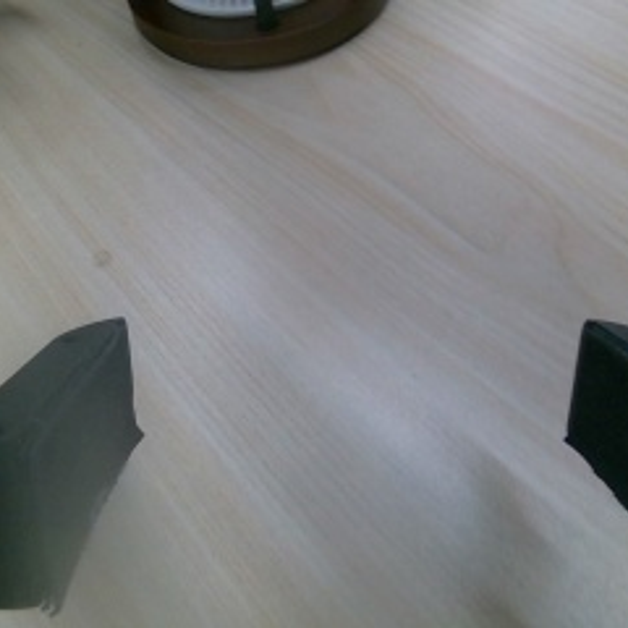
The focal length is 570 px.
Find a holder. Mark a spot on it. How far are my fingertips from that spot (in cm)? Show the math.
Where the fingertips would meet: pixel (345, 346), depth: about 11.2 cm
Holder: pixel (252, 40), depth: about 19.8 cm
Forward = object depth - fingertip depth = 19.8 - 11.2 = 8.6 cm
Right of the fingertips: about -2.5 cm
Down from the fingertips: about -10.2 cm
Distance = sqrt(forward^2 + right^2 + down^2) = sqrt(8.6^2 + (-2.5)^2 + (-10.2)^2) = 13.6 cm
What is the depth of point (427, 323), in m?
0.15
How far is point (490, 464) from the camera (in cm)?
13.0
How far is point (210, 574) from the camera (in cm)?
12.3
